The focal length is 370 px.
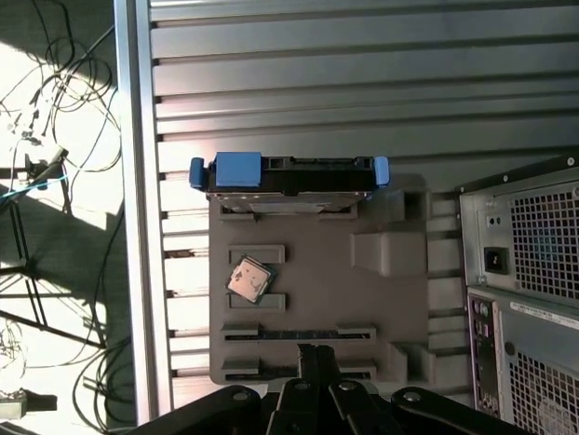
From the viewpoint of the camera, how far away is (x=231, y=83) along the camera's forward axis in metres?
0.381

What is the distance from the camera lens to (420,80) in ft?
1.264

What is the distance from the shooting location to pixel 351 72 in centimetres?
38.4

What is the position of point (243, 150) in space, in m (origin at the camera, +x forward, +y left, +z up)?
(0.378, 0.047, 0.068)

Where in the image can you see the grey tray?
[318, 302]

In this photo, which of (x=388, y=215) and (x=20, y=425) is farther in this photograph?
(x=20, y=425)

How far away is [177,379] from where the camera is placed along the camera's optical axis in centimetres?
36.6

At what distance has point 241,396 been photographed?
105 millimetres

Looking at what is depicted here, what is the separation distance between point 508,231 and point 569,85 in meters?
0.200

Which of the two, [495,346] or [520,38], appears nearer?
[495,346]

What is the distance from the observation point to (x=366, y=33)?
38.6 cm

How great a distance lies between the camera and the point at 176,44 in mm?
381

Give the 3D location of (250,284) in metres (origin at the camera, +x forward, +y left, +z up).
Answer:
(0.351, 0.037, -0.064)

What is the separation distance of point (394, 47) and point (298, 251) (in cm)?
23.7

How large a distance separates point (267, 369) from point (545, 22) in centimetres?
46.3

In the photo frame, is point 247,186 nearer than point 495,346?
Yes

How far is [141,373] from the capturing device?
363 millimetres

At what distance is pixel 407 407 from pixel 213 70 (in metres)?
0.364
